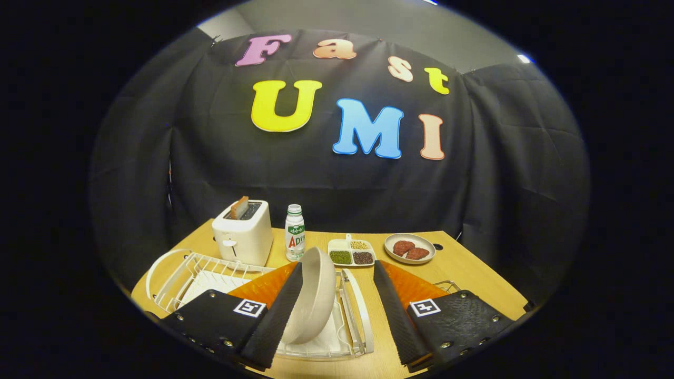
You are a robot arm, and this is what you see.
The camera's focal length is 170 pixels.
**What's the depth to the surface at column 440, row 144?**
20.8 inches

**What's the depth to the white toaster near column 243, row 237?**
10.5 inches

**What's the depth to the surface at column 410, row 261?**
14.7 inches

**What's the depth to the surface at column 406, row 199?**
22.3 inches

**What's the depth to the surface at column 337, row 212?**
21.5 inches

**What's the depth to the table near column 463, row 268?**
13.0 inches

